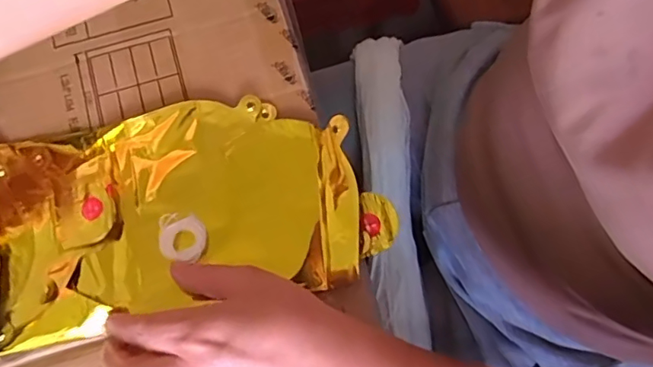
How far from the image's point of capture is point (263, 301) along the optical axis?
11.56 inches

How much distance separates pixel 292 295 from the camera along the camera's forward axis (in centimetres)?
30.0

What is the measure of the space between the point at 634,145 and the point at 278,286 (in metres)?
0.196

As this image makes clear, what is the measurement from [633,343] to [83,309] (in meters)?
0.392

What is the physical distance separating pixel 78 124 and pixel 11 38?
0.104 meters

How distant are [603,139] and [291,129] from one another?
19.4 cm

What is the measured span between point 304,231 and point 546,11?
0.641 ft

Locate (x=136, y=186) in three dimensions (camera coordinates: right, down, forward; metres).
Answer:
(-0.131, 0.002, 0.364)

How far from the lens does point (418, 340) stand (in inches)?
18.92

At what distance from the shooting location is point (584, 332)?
1.347ft

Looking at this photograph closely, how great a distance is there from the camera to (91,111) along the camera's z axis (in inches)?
14.95

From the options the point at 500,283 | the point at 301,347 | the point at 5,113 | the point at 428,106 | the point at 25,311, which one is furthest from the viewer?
the point at 428,106

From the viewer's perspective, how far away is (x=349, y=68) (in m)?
0.639

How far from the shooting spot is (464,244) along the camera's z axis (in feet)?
1.498

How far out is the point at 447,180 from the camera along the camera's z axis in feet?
1.523

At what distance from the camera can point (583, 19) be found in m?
0.249

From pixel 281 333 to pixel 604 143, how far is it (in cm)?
19.1

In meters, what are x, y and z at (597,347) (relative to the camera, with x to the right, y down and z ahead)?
(0.210, 0.127, 0.409)

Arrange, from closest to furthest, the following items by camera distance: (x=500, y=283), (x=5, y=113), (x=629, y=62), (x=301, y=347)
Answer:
(x=629, y=62) → (x=301, y=347) → (x=5, y=113) → (x=500, y=283)

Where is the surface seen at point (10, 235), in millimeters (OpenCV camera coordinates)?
(-211, 35, 353)

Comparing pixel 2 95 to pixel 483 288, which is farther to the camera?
pixel 483 288

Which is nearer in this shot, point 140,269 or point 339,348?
point 339,348
